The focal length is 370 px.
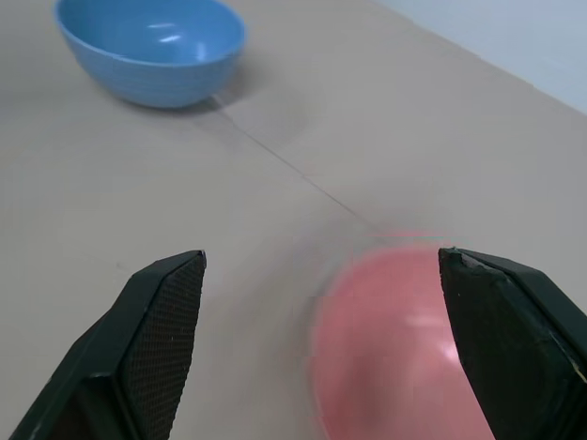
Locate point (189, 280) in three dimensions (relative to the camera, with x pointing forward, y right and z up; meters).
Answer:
(0.089, -0.025, -0.014)

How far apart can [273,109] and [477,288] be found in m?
0.286

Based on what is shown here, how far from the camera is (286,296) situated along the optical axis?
21.8 centimetres

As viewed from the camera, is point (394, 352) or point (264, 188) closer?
point (394, 352)

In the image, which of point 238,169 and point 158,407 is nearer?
point 158,407

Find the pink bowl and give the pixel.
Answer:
(406,343)

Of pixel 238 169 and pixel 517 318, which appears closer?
pixel 517 318

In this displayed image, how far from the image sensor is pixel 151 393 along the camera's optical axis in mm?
65

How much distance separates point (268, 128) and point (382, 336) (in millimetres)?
195

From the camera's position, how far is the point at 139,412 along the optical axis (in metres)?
0.061

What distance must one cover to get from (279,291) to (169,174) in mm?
116

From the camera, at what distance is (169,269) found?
0.260ft

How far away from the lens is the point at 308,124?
0.333 metres

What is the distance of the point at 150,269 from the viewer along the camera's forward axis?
7.9 cm

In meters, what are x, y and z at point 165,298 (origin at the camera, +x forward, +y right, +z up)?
(0.073, -0.026, -0.016)

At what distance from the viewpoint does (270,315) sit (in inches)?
8.06

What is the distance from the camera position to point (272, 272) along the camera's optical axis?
22.8 cm

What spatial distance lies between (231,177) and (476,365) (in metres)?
0.219
